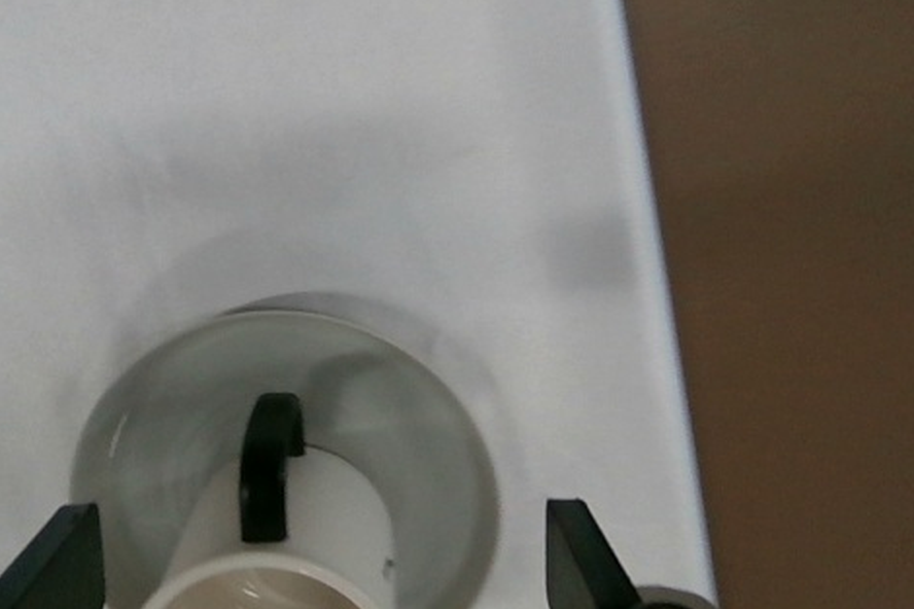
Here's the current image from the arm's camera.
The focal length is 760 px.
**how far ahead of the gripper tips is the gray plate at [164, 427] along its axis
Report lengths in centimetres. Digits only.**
15.1

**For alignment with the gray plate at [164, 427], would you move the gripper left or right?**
left

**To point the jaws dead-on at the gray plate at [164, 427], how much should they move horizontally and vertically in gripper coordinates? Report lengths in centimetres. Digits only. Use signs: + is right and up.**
(-7.7, -3.7)

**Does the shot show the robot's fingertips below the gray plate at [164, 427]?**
yes

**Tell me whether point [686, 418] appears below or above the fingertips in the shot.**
above

